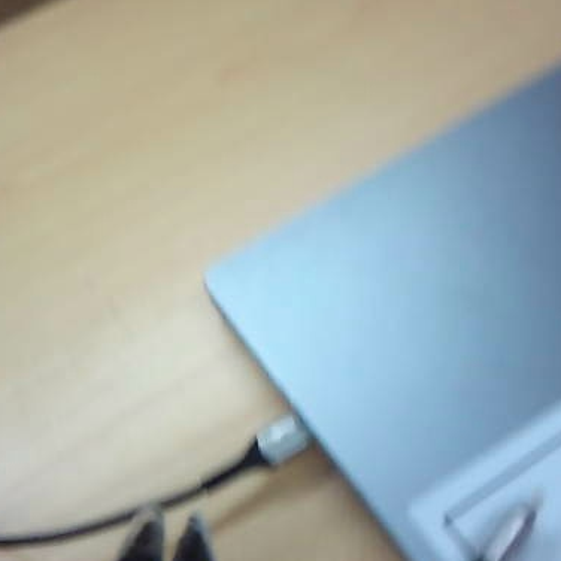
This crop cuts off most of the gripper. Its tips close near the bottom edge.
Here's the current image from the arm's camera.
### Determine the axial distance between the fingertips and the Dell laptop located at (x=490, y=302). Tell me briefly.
It's 5.8 inches.

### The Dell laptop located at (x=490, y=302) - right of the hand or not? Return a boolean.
true

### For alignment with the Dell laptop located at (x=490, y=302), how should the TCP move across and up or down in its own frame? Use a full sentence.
It's 4.0 inches to the right and 1.9 inches down in the gripper's frame.

